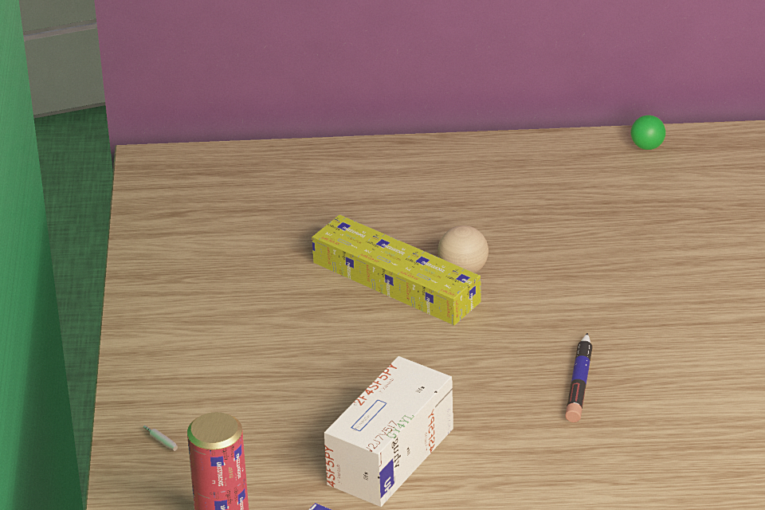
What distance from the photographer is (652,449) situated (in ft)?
10.092

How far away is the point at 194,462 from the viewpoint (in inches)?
115.20

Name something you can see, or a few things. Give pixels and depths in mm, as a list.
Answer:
- box (397, 269): 3260 mm
- plug (162, 438): 3100 mm

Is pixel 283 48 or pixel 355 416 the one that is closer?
pixel 355 416

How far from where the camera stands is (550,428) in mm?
3106

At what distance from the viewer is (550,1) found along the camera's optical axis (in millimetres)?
3457

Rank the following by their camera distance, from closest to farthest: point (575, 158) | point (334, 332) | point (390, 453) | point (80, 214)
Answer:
point (390, 453) < point (334, 332) < point (575, 158) < point (80, 214)

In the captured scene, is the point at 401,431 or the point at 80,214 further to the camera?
the point at 80,214

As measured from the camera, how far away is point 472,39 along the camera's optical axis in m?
3.487

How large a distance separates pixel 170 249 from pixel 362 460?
47.1 centimetres

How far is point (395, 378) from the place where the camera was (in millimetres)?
3066

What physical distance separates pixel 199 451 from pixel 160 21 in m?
0.720

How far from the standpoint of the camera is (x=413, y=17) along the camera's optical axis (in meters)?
3.466

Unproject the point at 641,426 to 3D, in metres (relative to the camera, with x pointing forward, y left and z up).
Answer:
(3.103, -0.264, -0.175)

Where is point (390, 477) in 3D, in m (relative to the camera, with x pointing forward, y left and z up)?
(3.017, -0.007, -0.221)

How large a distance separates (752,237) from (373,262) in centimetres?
42.3

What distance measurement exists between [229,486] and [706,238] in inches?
27.25

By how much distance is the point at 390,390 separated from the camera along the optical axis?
305.2 centimetres
